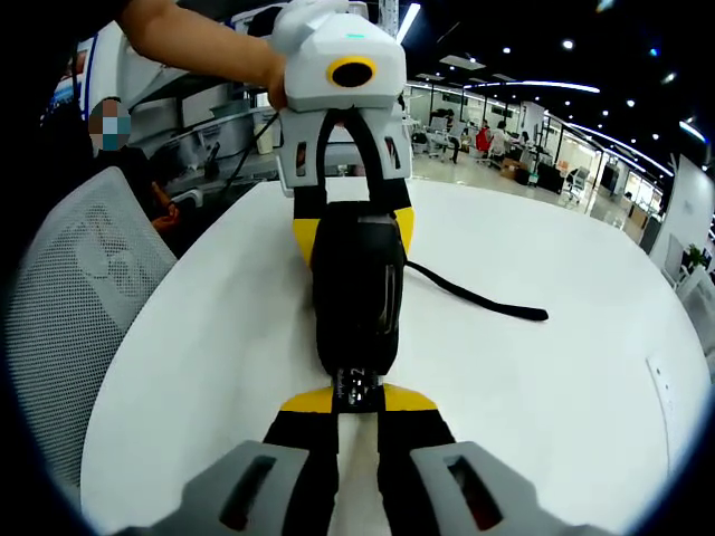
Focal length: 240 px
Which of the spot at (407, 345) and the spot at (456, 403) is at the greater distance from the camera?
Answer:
spot at (407, 345)
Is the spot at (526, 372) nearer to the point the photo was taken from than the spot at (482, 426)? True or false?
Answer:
False
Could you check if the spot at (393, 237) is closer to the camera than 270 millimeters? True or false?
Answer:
True
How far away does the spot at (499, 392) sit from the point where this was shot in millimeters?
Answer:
123
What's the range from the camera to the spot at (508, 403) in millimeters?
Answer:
116
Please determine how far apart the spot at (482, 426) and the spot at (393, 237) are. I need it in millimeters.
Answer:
122
